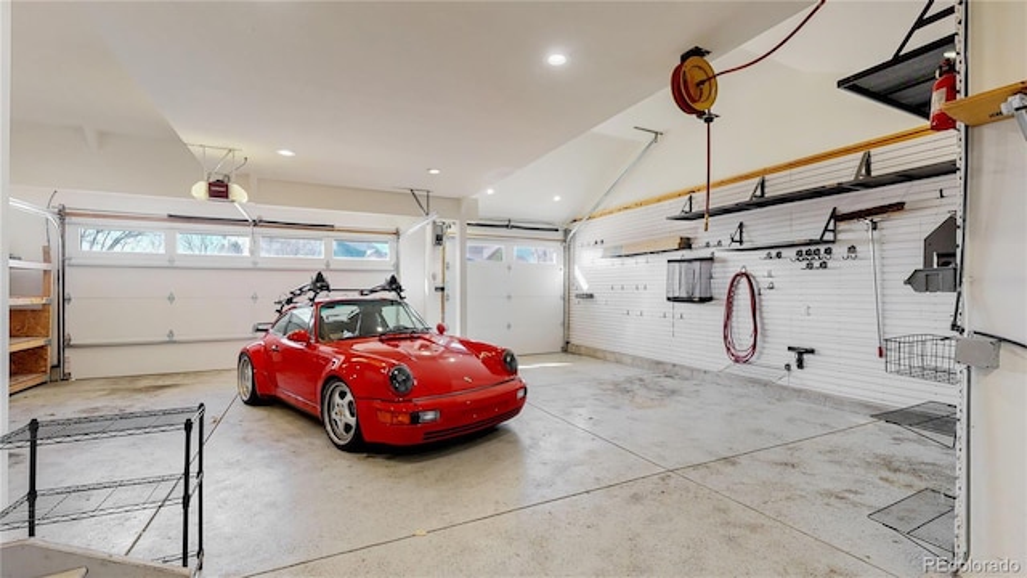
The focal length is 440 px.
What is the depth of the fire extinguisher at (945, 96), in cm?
180.8
